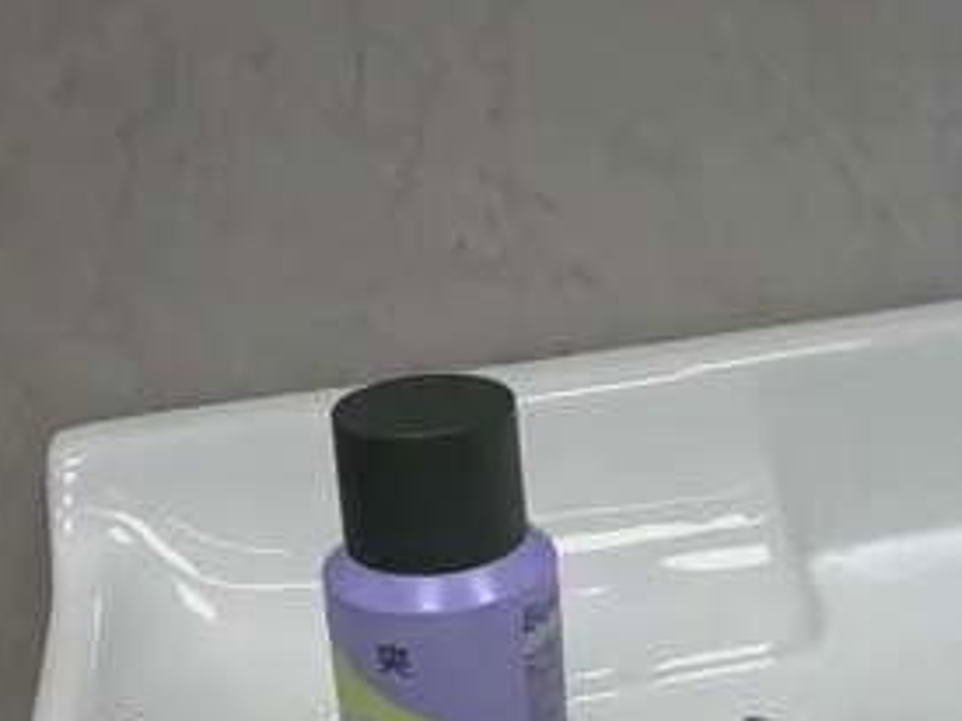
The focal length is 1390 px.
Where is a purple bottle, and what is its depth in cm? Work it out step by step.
Position in the image: (442, 582)
Endpoints: (330, 632), (557, 616)
Apparent size = √((557 - 330)² + (632 - 616)²) = 228 px
True size ≈ 4.1 cm
Distance = focal length · true size / apparent size = 1390 · 4.1 / 228 = 25.0 cm
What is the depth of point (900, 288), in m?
0.436
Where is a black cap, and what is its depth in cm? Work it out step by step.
Position in the image: (425, 442)
Endpoints: (341, 483), (519, 465)
Apparent size = √((519 - 341)² + (483 - 465)²) = 179 px
True size ≈ 3.1 cm
Distance = focal length · true size / apparent size = 1390 · 3.1 / 179 = 24.1 cm
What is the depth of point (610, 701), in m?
0.371
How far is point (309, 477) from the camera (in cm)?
39.6
